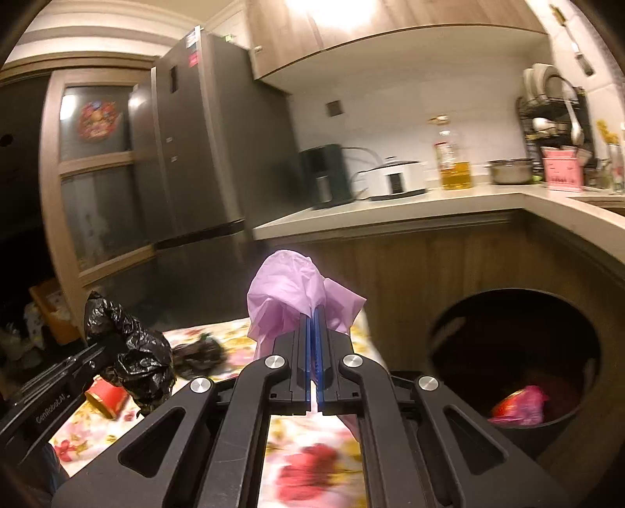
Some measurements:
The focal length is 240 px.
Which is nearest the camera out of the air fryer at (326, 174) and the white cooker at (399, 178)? The white cooker sits closer.
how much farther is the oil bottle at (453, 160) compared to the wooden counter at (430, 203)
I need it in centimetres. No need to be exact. Depth difference is 20 centimetres.
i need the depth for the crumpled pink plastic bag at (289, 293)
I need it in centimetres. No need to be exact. It's 12 centimetres away.
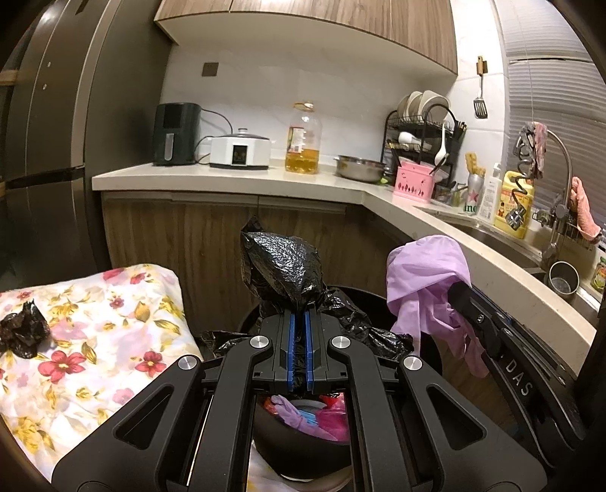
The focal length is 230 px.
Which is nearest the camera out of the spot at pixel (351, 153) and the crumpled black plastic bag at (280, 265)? The crumpled black plastic bag at (280, 265) sits closer.
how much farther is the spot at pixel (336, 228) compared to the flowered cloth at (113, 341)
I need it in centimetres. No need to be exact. Depth difference is 58 centimetres.
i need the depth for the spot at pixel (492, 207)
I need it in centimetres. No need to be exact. It's 65 centimetres away.
